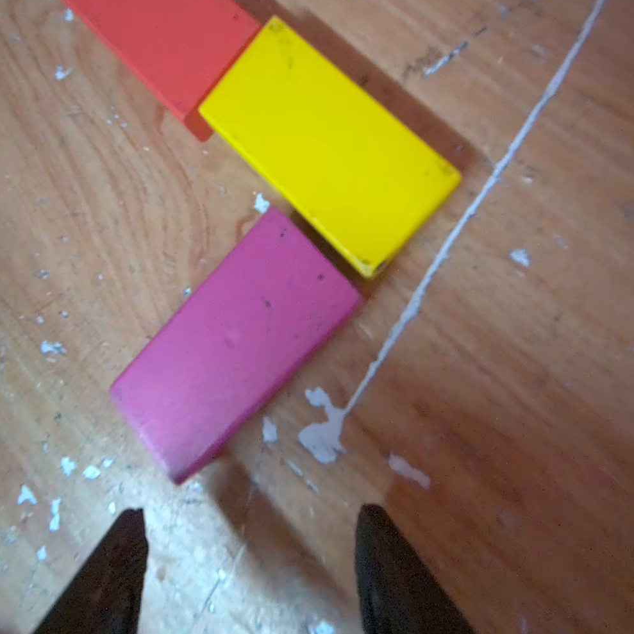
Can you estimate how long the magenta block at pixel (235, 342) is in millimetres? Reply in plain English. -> close to 60 millimetres
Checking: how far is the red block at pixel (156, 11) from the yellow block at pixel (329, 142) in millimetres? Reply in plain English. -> roughly 60 millimetres
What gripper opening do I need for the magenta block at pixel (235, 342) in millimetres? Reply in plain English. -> Just about 30 millimetres.
